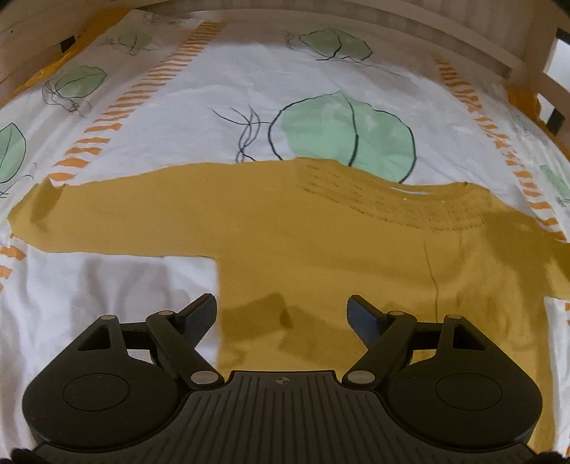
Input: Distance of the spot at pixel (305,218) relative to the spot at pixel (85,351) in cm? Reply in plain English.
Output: Measured in 3D, the distance from the spot at pixel (85,351) to the spot at pixel (305,218) is 24.6cm.
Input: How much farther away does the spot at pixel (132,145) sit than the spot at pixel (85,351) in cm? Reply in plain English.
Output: Compared with the spot at pixel (85,351), the spot at pixel (132,145) is farther from the lens by 29.0cm.
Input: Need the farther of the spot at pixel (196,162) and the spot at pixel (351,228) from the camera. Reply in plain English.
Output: Of the pair the spot at pixel (196,162) and the spot at pixel (351,228), the one farther out is the spot at pixel (196,162).
